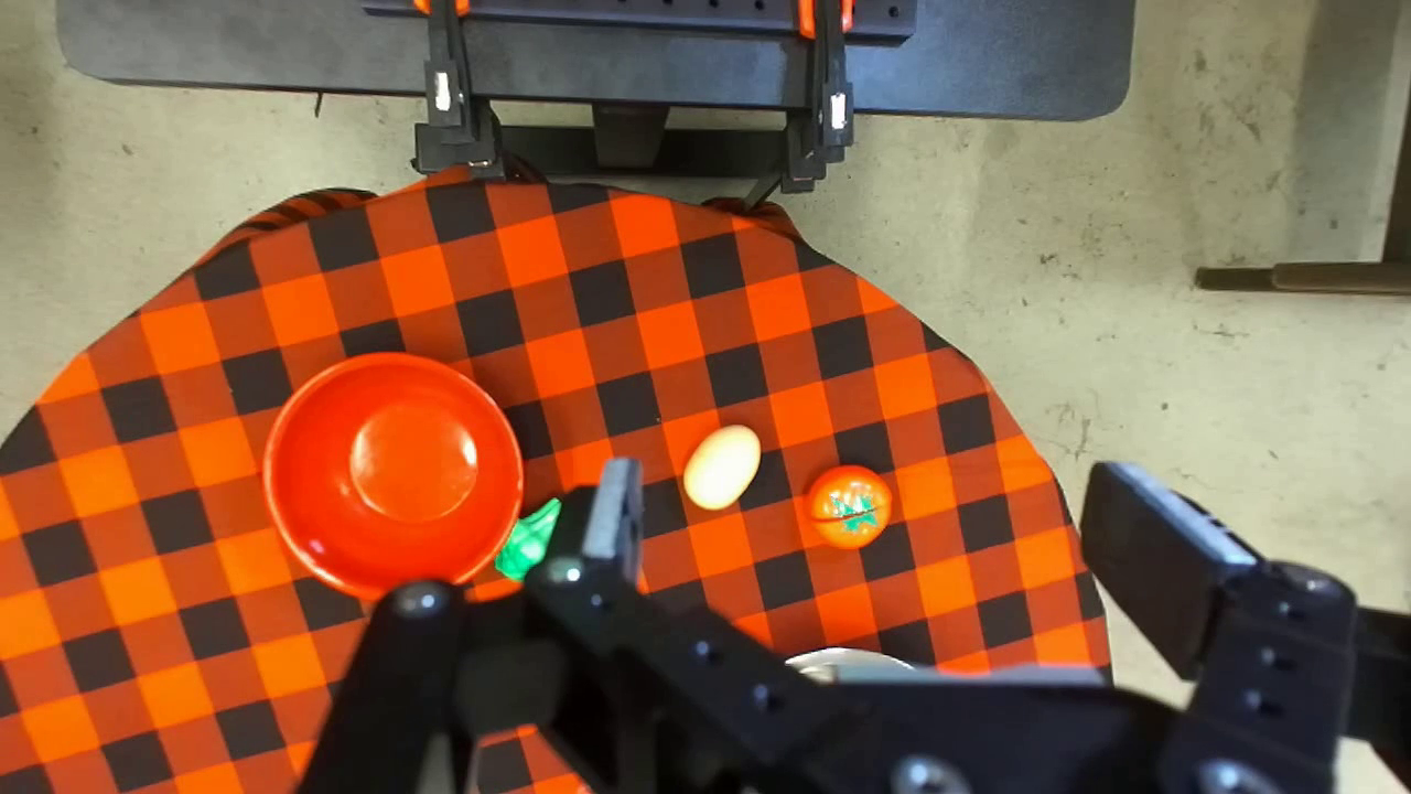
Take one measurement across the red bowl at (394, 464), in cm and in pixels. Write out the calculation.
True span ≈ 16.3 cm
Opposite edges: (266, 496), (519, 448)
Span in pixels = √((519 - 266)² + (496 - 448)²) = 258 px
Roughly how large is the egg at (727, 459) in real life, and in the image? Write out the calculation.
True span ≈ 6.6 cm
Opposite edges: (695, 503), (750, 429)
Span in pixels = √((750 - 695)² + (503 - 429)²) = 92 px
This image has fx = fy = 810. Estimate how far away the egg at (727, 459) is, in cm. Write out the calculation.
Distance = focal length × true span / span in pixels = 810 × 6.6 / 92 = 58.1 cm
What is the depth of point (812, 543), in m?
0.62
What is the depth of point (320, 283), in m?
0.56
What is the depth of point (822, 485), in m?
0.60
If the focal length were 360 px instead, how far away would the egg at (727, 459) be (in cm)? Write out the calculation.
Distance = focal length × true span / span in pixels = 360 × 6.6 / 92 = 25.8 cm
